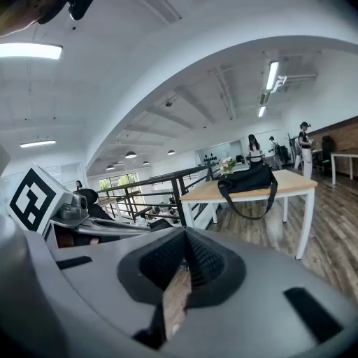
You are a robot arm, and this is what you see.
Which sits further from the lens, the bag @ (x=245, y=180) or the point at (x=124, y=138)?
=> From the camera's viewpoint, the farther of the point at (x=124, y=138) and the bag @ (x=245, y=180) is the point at (x=124, y=138).
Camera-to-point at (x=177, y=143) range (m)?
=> The distance from the camera to the point at (x=177, y=143) is 6.37 metres.
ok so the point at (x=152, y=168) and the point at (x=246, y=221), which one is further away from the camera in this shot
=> Of the point at (x=152, y=168) and the point at (x=246, y=221), the one farther from the camera is the point at (x=152, y=168).
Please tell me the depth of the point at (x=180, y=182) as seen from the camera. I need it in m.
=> Seen from the camera, the point at (x=180, y=182) lies at a depth of 1.41 metres.
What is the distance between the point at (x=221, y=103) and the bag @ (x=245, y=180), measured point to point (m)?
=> The straight-line distance between the point at (x=221, y=103) and the bag @ (x=245, y=180) is 4.64 metres.
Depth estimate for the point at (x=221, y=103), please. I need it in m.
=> The distance from the camera to the point at (x=221, y=103) comes out to 3.78 metres.
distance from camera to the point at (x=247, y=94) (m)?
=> The image puts the point at (x=247, y=94) at a depth of 3.01 metres.
